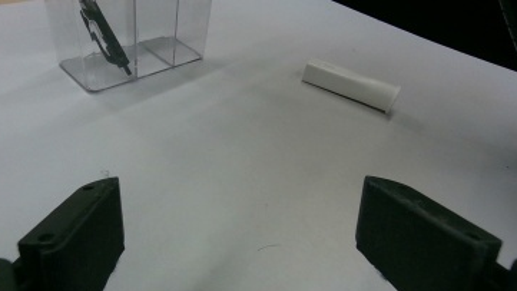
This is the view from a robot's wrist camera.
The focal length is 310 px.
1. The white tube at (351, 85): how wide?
approx. 0.022m
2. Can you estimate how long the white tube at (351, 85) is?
approx. 0.089m
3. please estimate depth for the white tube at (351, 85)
approx. 0.296m
